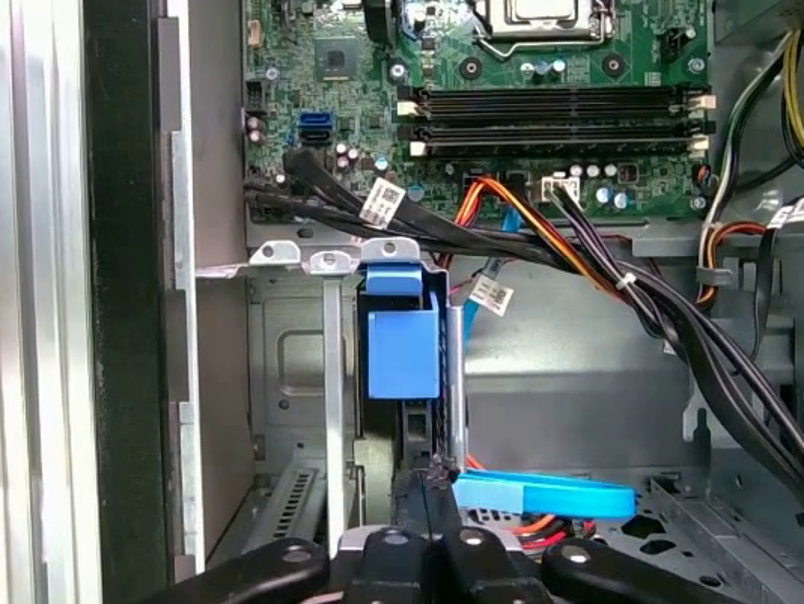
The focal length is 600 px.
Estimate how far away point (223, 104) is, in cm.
27.9
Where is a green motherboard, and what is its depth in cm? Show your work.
Position in the image: (313, 61)
Endpoints: (246, 56), (706, 56)
Apparent size = 706 - 246 = 460 px
Physical size ~ 24.3 cm
Distance = focal length * physical size / apparent size = 600 * 24.3 / 460 = 31.7 cm
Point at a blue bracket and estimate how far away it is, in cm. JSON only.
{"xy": [517, 493], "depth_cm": 17.1}
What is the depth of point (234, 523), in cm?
26.6
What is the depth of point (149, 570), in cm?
16.2
